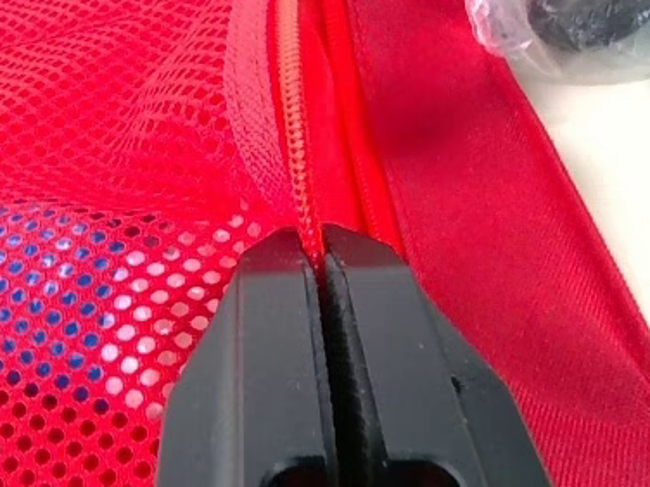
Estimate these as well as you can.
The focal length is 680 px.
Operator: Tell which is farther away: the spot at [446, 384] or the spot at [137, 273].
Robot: the spot at [137, 273]
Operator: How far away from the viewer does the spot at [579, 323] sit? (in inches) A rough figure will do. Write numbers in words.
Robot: five inches
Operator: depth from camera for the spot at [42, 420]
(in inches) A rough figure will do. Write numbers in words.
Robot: four inches
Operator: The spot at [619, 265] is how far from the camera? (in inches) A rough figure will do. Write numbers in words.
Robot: five inches
